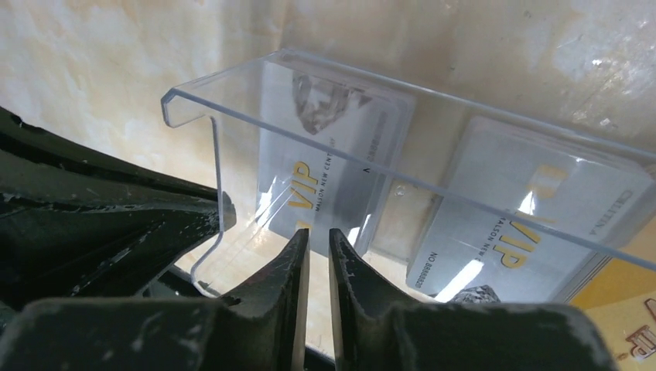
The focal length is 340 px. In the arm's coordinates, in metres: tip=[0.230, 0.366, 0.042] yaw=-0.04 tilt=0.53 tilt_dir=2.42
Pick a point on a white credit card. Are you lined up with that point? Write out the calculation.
White credit card: at (575, 188)
Where the gripper would land: (341, 203)
Error right in the picture ≈ 0.086 m
Error up in the picture ≈ 0.040 m
Picture right, in the arm's axes = (cos(yaw), sin(yaw)) = (cos(-0.04), sin(-0.04)) = (0.999, -0.040)
Picture up, in the arm's axes = (-sin(yaw), cos(yaw)) = (0.040, 0.999)
Move = error right × picture right + error up × picture up = 0.086 × (0.999, -0.040) + 0.040 × (0.040, 0.999) = (0.088, 0.037) m
New position = tip + move = (0.230, 0.366) + (0.088, 0.037) = (0.318, 0.403) m
Distance to move = √(0.088² + 0.037²) = 0.095 m
Lined up (within 0.02 m)? 0.095 ≥ 0.02, so no
